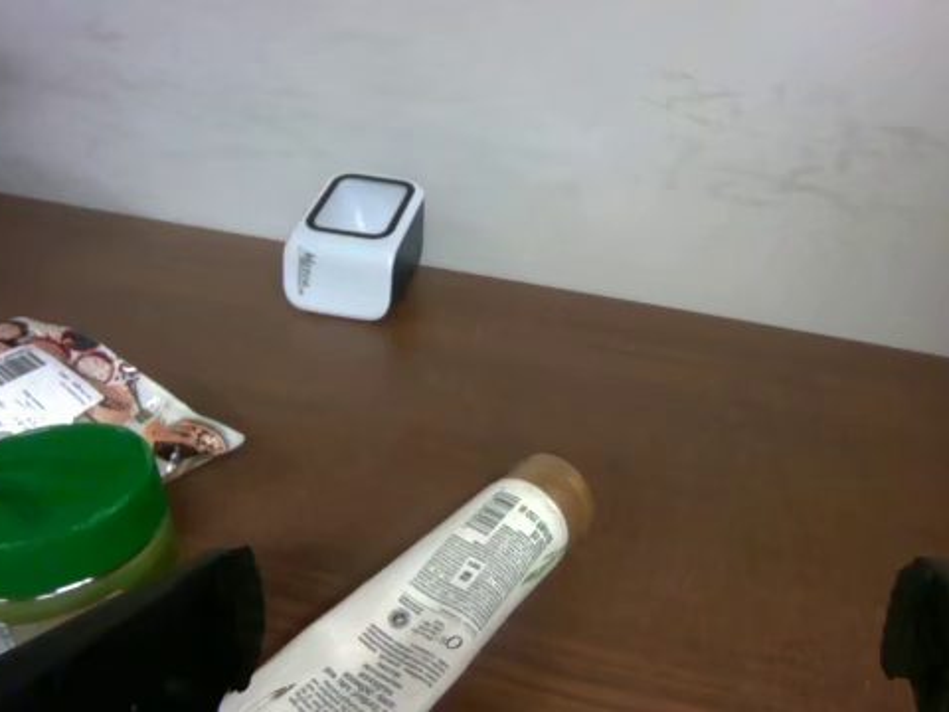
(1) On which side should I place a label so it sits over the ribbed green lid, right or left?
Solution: left
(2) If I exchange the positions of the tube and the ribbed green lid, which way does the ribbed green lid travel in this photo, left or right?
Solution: right
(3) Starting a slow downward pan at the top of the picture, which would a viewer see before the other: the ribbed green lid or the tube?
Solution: the ribbed green lid
